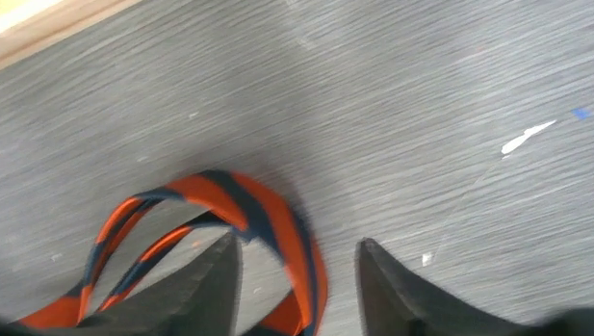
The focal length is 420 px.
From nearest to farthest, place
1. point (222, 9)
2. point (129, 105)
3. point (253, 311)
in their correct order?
point (222, 9) < point (129, 105) < point (253, 311)

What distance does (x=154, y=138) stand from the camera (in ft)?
0.840

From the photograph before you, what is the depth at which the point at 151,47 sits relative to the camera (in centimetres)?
24.2

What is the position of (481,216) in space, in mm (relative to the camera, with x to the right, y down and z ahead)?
(107, 28, 237)

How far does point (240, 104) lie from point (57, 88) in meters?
0.114

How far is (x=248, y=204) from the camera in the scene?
0.750 feet

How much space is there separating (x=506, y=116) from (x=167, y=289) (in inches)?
7.83

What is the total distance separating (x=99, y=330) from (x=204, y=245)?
213 millimetres

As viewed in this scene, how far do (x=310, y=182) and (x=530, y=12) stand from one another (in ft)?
0.472

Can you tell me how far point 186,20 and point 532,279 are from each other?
0.251 metres

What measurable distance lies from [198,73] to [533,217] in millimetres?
208

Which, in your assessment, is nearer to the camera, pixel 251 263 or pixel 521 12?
pixel 521 12

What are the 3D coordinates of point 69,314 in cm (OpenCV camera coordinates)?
(-15.6, 10.1, 28.1)

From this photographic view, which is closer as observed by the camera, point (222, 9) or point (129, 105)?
point (222, 9)

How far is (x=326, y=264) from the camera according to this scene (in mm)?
260

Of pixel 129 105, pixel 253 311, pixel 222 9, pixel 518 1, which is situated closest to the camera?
pixel 518 1

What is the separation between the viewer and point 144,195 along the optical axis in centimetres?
24.7

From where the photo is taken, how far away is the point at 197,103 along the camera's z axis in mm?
246

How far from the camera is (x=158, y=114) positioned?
0.252m

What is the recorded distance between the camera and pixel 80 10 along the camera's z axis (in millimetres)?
212

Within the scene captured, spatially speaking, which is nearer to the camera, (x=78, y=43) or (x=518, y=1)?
(x=518, y=1)

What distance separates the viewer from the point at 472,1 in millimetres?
211

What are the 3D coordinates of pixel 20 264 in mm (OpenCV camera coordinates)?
(-199, 70, 298)
